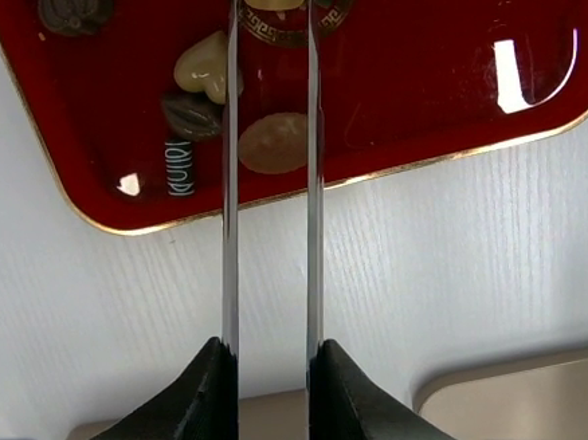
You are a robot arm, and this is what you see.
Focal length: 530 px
### Should a centred tool travel towards or away from the right side of the frame to grab the red tray at (x=422, y=46)?
Towards.

### Drag the red tray at (x=422, y=46) horizontally toward the nearest side edge of the frame. Which of its sides is at the front, left or right?
Right.

